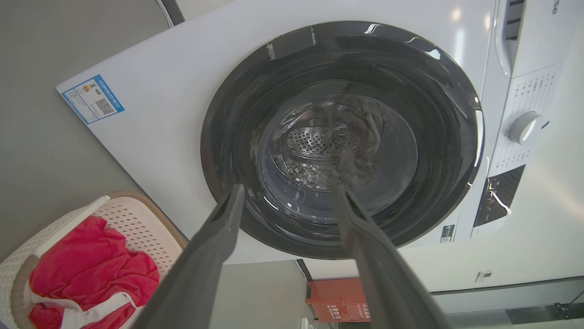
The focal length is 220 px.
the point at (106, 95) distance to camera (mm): 380
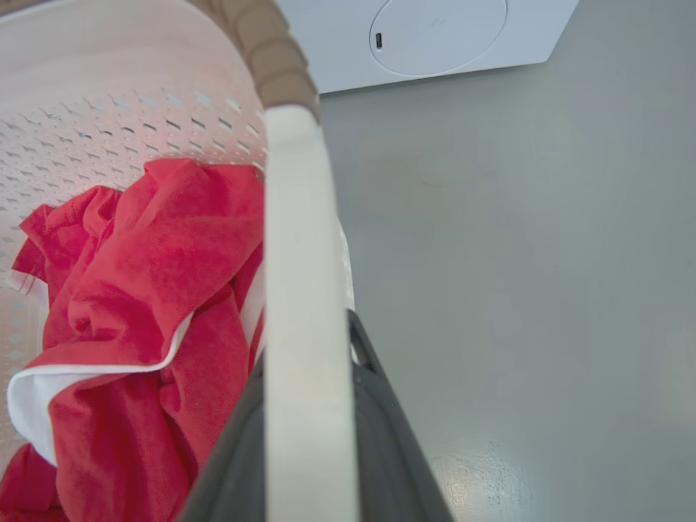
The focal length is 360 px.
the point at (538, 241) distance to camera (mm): 203
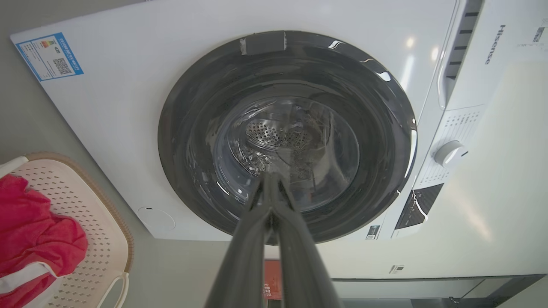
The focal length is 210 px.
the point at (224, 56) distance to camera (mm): 286
